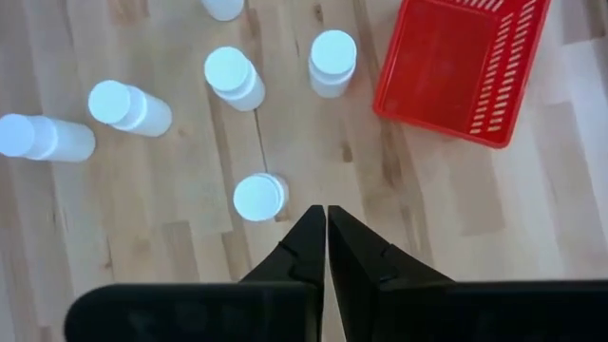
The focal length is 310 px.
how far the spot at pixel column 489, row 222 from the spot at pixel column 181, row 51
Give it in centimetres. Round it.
35 cm.
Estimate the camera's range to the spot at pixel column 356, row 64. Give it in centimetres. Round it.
31 cm.
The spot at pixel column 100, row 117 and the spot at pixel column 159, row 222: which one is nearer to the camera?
The spot at pixel column 100, row 117.
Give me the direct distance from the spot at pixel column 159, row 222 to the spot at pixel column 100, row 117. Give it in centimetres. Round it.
12 cm.
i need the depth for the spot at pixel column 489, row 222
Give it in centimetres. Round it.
30 cm.
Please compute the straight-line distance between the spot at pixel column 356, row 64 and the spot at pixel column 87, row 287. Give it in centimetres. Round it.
36 cm.
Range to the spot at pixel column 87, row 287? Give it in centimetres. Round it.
32 cm.
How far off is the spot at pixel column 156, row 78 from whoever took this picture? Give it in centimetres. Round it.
32 cm.
